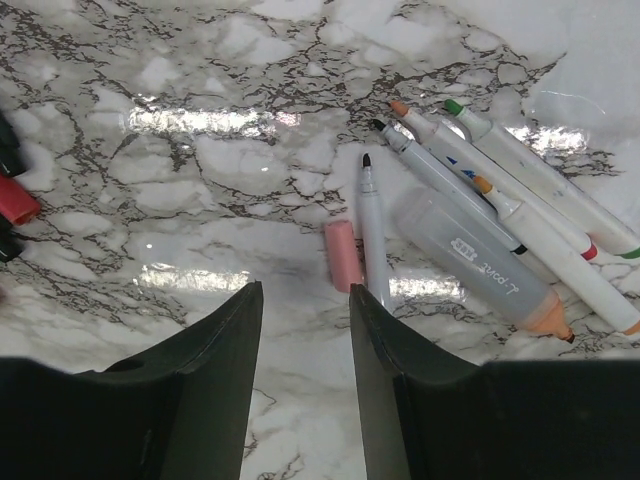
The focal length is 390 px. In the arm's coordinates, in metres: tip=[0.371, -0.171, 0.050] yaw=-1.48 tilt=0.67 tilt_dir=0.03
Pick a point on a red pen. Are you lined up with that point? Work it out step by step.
Red pen: pixel (18, 207)
Going straight down, the gripper lands at: (305, 271)
Error right in the picture ≈ -0.119 m
Error up in the picture ≈ 0.032 m
Picture right, in the arm's axes = (cos(yaw), sin(yaw)) = (cos(-1.48), sin(-1.48)) = (0.091, -0.996)
Picture up, in the arm's axes = (-sin(yaw), cos(yaw)) = (0.996, 0.091)
Move = error right · picture right + error up · picture up = -0.119 · (0.091, -0.996) + 0.032 · (0.996, 0.091) = (0.021, 0.121) m
Target = tip + move = (0.371, -0.171) + (0.021, 0.121) = (0.392, -0.050) m
Distance to move = √(0.021² + 0.121²) = 0.123 m
Lined up (within 0.02 m)? 0.123 ≥ 0.02, so no
